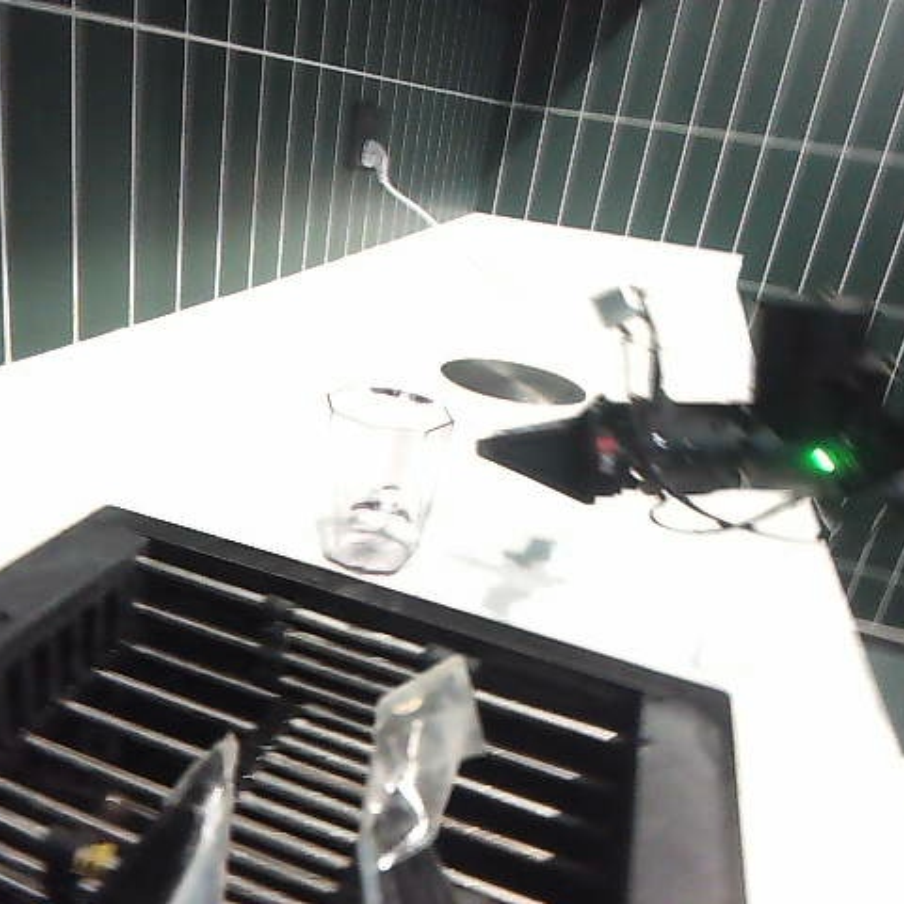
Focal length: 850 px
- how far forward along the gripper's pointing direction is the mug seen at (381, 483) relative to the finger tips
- 0.379 m
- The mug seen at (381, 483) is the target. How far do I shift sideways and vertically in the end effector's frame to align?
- 0.008 m to the right, 0.186 m down
